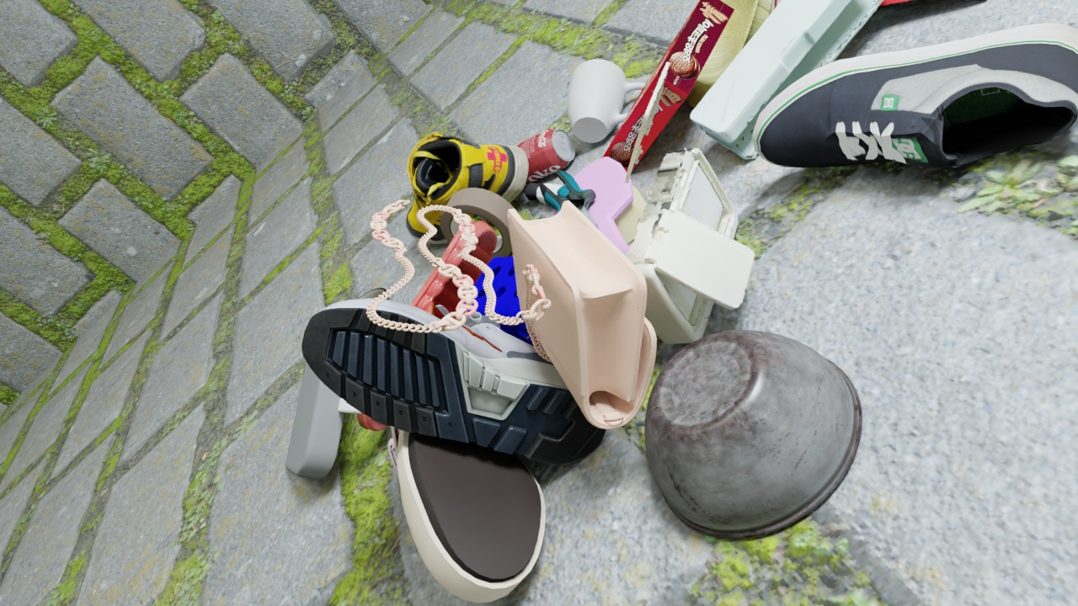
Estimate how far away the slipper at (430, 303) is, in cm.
80.6
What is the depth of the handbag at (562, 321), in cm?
55.6
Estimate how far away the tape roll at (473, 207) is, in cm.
92.3
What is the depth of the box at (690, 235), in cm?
58.9
